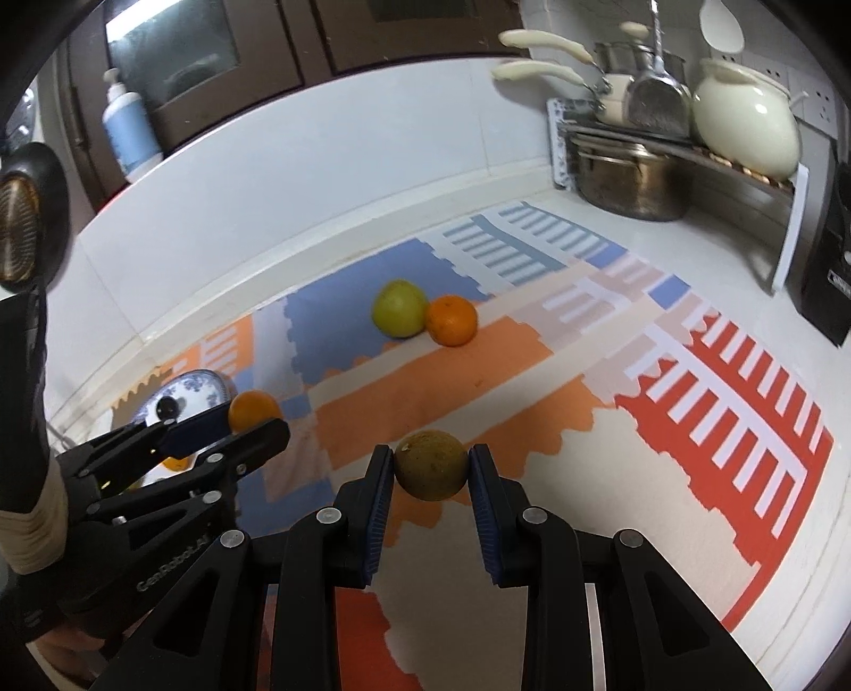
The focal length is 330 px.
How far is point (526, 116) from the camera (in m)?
0.392
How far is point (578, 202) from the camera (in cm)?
42.4
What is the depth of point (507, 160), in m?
0.435
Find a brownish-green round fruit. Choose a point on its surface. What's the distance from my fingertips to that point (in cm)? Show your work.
Where the fingertips would meet: pixel (433, 456), depth ≈ 12.9 cm
Brownish-green round fruit: pixel (430, 465), depth ≈ 10.5 cm
Ahead = object depth - fingertip depth = 10.5 - 12.9 = -2.4 cm
Right of the fingertips ≈ -0.1 cm
Down from the fingertips ≈ -0.3 cm
Distance = √(ahead² + right² + down²) = √((-2.4)² + (-0.1)² + (-0.3)²) = 2.4 cm
